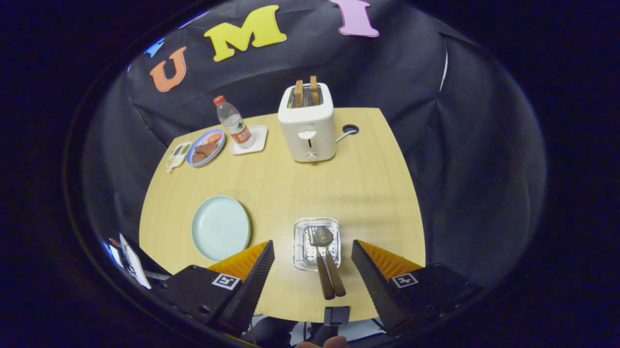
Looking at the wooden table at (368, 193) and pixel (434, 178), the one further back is pixel (434, 178).
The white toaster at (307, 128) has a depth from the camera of 12.4 inches.
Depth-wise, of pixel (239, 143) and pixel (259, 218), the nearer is pixel (259, 218).
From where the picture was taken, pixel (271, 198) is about 15.2 inches away.
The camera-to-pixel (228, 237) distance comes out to 12.8 inches.
